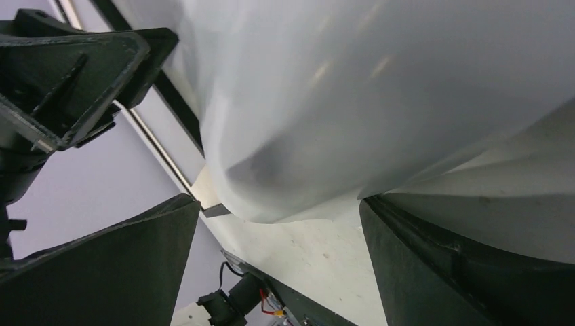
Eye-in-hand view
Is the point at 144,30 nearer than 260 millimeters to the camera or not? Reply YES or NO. YES.
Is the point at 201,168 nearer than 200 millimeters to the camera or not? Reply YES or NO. NO.
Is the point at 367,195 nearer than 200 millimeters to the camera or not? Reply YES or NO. YES.
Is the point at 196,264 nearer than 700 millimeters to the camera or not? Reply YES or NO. NO.
